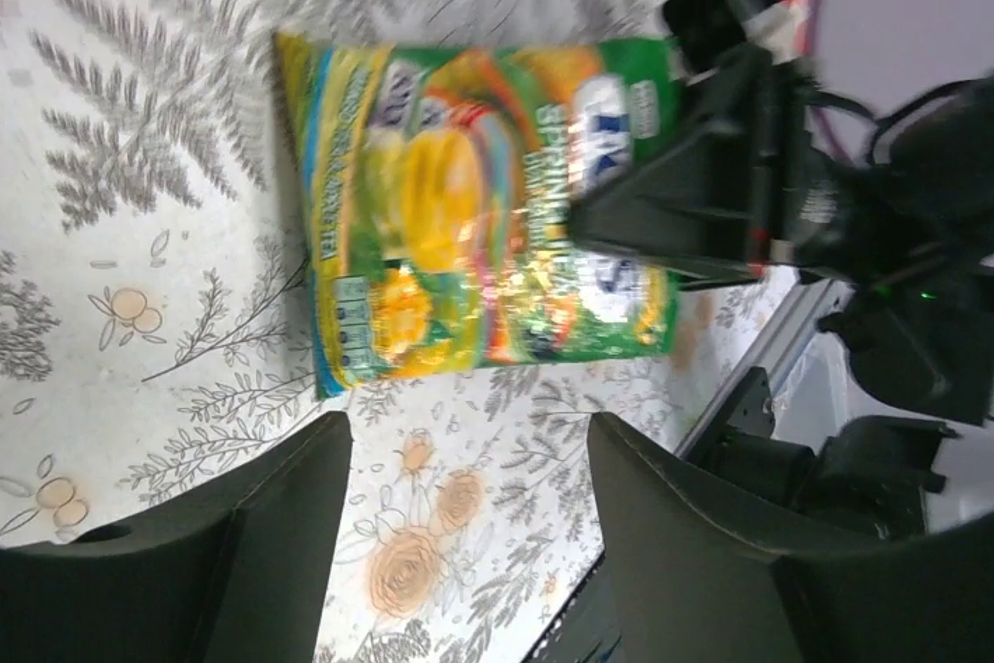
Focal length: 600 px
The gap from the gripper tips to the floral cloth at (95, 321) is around 4.9in.
